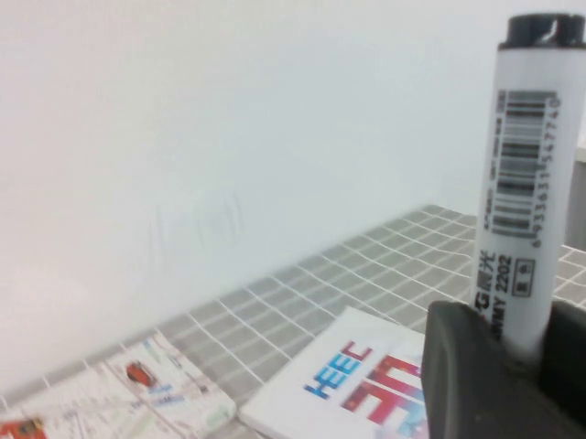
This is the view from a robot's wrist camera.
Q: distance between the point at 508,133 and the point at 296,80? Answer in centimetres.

71.3 centimetres.

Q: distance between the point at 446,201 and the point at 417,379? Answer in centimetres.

54.5 centimetres.

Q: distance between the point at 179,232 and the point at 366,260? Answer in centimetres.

29.8 centimetres.

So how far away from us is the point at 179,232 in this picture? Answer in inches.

29.3 inches.

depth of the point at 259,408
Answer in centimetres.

57.8 centimetres.

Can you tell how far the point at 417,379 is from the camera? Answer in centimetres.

59.3 centimetres.

